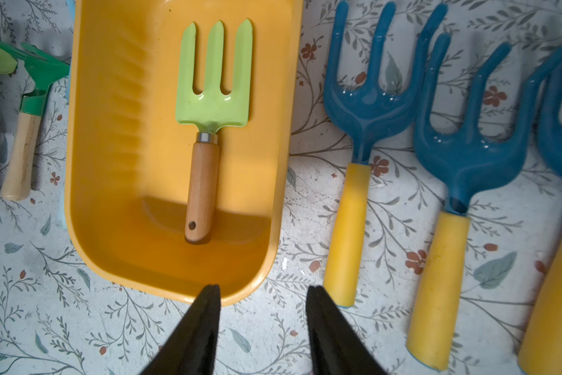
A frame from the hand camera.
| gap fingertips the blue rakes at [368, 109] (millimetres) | 150 |
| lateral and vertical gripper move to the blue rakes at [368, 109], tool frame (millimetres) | right 79 and up 47 |
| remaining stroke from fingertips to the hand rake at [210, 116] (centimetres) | 14.6 |
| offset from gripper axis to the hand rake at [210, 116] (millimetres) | left 53 and up 34 |
